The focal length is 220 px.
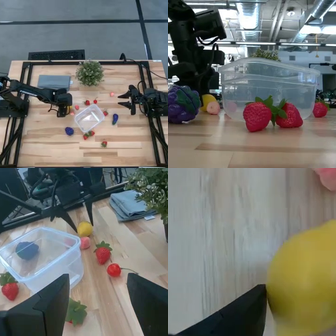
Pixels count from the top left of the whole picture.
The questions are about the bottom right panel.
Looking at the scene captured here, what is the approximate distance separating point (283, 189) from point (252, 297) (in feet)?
0.227

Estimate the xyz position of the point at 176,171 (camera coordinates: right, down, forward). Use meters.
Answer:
(-0.047, -0.051, 0.147)

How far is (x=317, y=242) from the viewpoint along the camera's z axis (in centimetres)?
9.5

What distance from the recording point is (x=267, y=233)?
5.09 inches

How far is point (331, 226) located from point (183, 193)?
9.6 cm

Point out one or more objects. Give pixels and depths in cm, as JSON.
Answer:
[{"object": "yellow toy lemon", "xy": [314, 281], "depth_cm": 8.6}]

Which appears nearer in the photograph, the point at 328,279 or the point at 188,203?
the point at 328,279

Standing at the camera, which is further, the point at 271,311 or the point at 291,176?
the point at 291,176

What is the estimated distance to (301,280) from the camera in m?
0.088

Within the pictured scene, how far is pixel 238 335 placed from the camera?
6.9cm

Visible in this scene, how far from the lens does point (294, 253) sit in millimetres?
95

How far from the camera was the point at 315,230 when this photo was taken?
0.103 meters

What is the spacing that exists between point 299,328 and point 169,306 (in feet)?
0.309

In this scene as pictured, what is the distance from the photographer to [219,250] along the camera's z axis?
5.47 inches

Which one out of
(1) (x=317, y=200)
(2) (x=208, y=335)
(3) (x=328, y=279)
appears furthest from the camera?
(1) (x=317, y=200)

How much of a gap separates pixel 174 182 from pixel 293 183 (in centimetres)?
7.7

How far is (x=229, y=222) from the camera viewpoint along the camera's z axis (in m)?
0.137

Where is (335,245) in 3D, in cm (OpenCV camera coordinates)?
(3.7, -0.3, 9.2)
